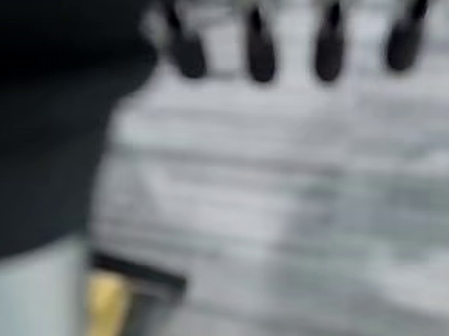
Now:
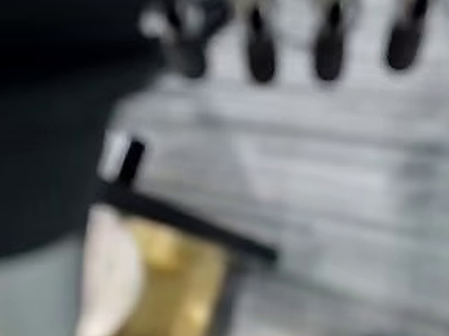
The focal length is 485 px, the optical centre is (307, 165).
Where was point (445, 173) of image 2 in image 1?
[343, 195]
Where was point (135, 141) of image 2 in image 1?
hidden
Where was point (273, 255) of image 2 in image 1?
[182, 283]
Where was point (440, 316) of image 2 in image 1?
[342, 333]
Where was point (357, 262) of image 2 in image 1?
[264, 285]
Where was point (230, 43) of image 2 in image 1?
hidden
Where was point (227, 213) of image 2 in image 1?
[135, 242]
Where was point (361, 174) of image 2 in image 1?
[268, 199]
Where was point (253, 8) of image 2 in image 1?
on the gripper
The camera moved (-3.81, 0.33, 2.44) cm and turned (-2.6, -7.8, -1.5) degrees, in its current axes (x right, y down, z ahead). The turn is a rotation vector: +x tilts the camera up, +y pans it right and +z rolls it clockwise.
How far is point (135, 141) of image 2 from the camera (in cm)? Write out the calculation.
Match in image 1: hidden, so can't triangulate
Depth by eye: about 86.2 cm
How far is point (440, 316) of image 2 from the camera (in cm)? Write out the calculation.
Match in image 1: (342, 333)
Lens distortion: small
With the camera's turn undone = (342, 333) rotated by (2.6, 7.8, 1.5) degrees = (404, 313)
Disparity in x = 404 - 440 = -36 px
Pixels from centre = 404 - 307 = 97 px
Depth = (focal length * move right - pixels from centre * move ahead) / disparity = (485 * (-3.81) - 97 * 2.44) / (-36) = (-1847.85 - 236.68) / (-36) = -2084.53 / (-36) = 57.9 cm
